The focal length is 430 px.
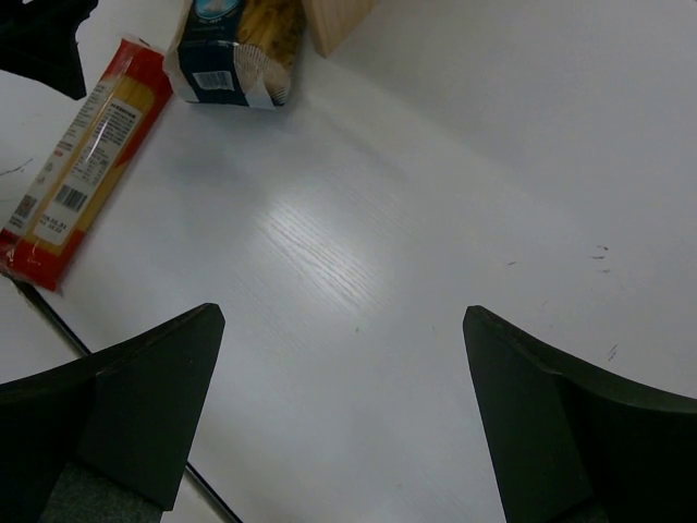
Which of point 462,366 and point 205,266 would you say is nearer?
point 462,366

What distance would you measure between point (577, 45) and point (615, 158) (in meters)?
0.13

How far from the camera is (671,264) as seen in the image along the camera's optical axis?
401 millimetres

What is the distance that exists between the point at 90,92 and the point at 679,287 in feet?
2.16

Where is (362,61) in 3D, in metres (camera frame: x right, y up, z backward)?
(0.004, 0.218, -0.472)

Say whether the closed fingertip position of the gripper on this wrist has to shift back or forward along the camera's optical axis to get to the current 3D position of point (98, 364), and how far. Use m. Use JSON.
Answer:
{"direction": "back", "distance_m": 0.059}

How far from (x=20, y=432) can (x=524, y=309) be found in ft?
1.31

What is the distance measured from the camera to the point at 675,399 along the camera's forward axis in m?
0.07

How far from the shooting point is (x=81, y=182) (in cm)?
43.2

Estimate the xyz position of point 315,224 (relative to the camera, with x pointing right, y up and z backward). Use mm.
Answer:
(-44, 34, -435)

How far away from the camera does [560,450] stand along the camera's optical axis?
0.258 ft

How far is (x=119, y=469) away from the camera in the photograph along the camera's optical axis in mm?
87

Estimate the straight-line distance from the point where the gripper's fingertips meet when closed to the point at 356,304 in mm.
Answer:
267

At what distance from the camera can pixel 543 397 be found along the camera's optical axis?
0.09 meters

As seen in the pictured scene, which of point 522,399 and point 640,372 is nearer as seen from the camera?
point 522,399

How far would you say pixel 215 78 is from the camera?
0.43 meters

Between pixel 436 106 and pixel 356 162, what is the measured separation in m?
0.10

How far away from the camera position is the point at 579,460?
0.07m

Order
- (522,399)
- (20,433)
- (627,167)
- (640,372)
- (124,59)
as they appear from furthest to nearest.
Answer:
(124,59) > (627,167) > (640,372) > (522,399) > (20,433)

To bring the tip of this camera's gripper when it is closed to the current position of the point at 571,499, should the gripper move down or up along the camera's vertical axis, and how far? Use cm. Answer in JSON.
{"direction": "down", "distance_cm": 2.4}

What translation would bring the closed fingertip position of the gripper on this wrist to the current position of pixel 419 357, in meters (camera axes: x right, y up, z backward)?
(0.063, -0.074, -0.250)

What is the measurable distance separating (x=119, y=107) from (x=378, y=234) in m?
0.30

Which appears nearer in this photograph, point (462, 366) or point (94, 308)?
point (462, 366)

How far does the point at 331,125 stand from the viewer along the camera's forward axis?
45.8cm

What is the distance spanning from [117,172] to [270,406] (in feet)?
0.97

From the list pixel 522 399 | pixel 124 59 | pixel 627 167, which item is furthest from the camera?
pixel 124 59

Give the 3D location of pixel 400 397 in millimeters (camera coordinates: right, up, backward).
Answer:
(39, -128, -393)
